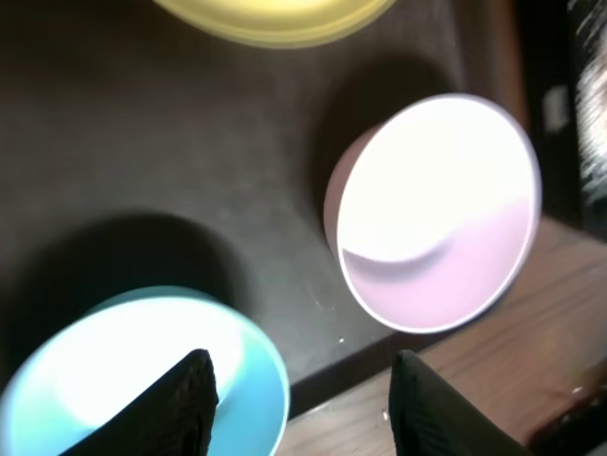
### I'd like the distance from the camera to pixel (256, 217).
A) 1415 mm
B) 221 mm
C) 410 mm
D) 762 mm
B

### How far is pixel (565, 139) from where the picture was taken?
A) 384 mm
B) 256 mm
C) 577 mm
B

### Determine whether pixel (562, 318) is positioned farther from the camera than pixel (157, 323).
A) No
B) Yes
B

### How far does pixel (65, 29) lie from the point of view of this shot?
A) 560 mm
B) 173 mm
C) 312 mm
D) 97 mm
B

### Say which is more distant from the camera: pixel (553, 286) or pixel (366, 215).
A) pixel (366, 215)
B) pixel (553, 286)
B

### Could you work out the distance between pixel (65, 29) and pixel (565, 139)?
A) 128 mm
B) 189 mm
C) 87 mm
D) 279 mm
D

